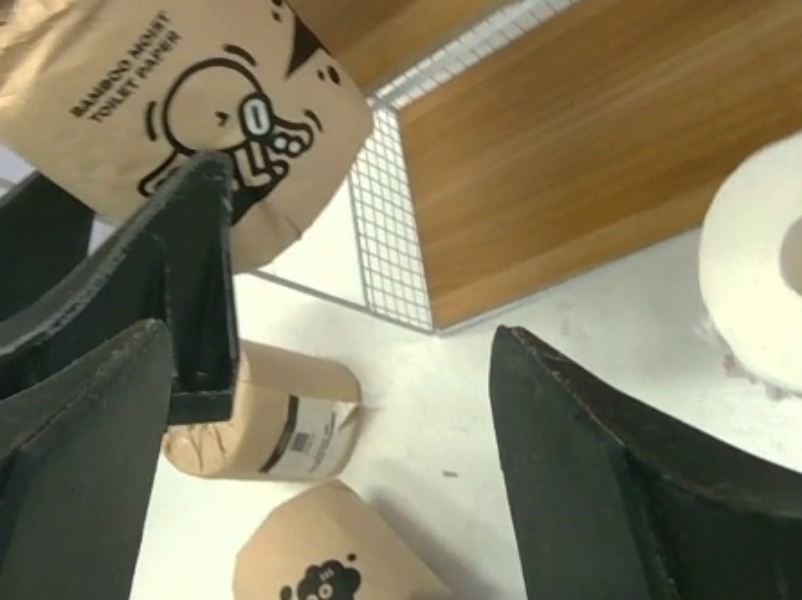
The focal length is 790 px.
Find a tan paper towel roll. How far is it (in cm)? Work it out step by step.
Position in the image: (289, 433)
Opposite edges: (257, 478), (266, 347)
Size in the image = √((266 − 257)² + (478 − 347)²) = 131 px
Real size ≈ 9.2 cm
Depth = focal length × real size / size in the image = 790 × 9.2 / 131 = 55.5 cm
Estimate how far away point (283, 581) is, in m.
0.483
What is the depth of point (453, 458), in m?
0.538
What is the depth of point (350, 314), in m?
0.638
